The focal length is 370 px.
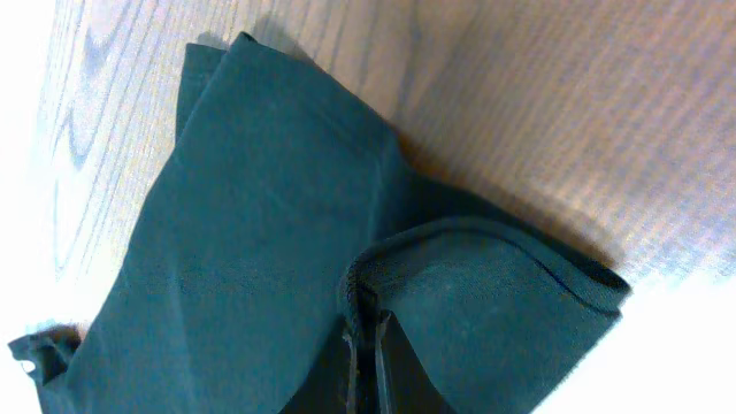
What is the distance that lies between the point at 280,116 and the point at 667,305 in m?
0.19

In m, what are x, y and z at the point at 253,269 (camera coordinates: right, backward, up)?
(-0.067, -0.226, -0.039)

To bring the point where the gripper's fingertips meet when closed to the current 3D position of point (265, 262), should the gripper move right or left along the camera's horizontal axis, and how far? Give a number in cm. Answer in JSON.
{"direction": "left", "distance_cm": 5.9}

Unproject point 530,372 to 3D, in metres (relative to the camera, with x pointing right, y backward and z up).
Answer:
(0.068, -0.152, -0.068)

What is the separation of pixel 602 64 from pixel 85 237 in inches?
16.37

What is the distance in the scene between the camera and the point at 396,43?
17.1cm

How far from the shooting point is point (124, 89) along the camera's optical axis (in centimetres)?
28.7

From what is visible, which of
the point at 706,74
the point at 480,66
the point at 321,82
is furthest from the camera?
the point at 321,82

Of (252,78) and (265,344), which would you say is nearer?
(252,78)

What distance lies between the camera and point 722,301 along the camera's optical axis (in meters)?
0.12

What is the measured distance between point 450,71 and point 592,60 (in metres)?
0.05

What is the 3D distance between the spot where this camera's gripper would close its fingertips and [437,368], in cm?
9.0

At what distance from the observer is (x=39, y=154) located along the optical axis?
37.7cm

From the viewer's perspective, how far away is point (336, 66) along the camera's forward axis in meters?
0.19

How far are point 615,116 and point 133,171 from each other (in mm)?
316

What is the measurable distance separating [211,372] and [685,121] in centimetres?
28.8

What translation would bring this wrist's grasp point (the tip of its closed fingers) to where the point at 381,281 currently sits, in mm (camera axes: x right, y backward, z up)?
(8, -78, 0)

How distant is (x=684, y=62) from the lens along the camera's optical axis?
0.395 ft

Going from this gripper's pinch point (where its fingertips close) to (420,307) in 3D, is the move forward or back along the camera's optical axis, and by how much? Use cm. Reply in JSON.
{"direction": "forward", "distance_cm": 7.3}

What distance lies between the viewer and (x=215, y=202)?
234mm

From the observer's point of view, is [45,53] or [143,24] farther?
[45,53]

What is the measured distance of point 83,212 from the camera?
1.125ft

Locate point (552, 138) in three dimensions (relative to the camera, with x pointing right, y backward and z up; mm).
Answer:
(72, -142, 26)

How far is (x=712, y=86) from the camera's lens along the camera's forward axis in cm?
11.8

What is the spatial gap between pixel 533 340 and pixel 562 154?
7.5 centimetres

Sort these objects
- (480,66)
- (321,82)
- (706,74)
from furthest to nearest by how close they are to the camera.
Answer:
1. (321,82)
2. (480,66)
3. (706,74)
